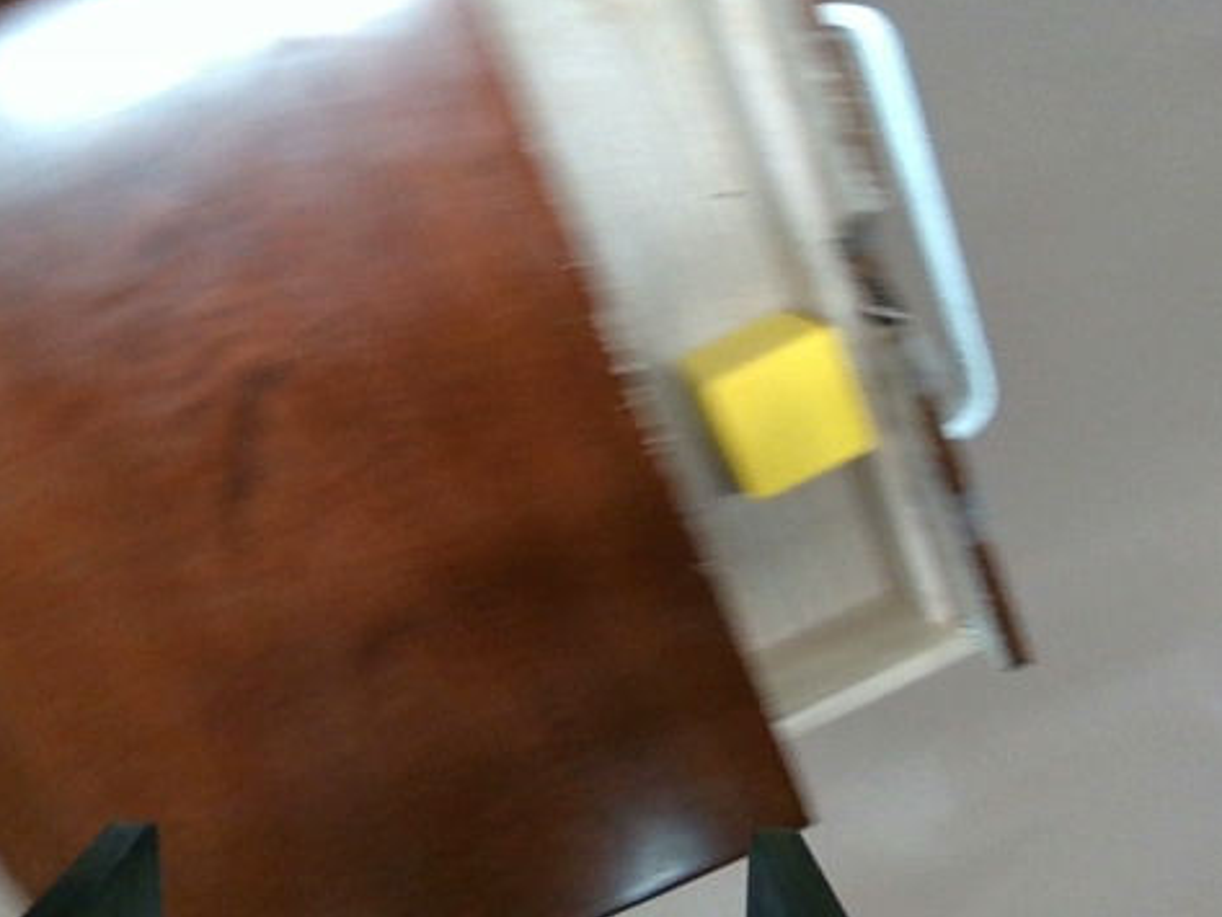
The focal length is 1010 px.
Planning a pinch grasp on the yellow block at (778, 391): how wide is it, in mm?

Approx. 54 millimeters.

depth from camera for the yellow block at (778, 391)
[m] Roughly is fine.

Approx. 0.35 meters.

